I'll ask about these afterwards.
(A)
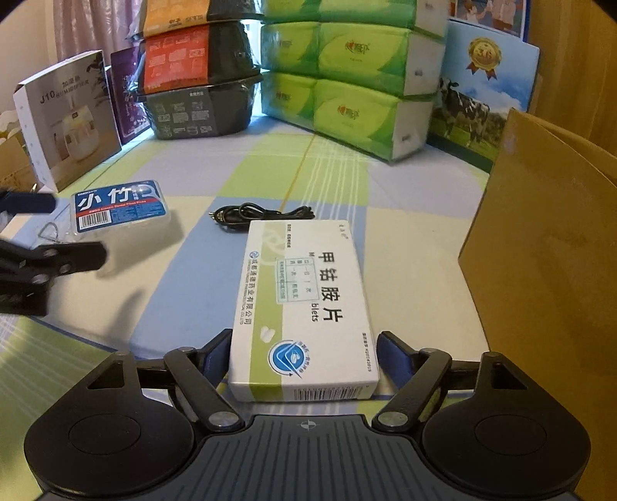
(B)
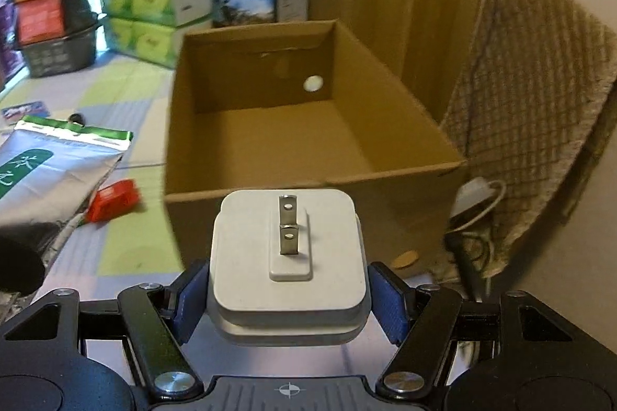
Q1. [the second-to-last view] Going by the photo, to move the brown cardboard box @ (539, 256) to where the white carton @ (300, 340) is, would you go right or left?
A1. left

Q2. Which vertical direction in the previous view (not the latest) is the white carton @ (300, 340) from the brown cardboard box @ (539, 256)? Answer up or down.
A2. down

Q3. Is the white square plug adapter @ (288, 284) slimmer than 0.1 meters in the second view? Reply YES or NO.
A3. YES

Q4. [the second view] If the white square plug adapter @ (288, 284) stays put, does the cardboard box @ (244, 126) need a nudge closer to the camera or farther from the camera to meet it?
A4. closer

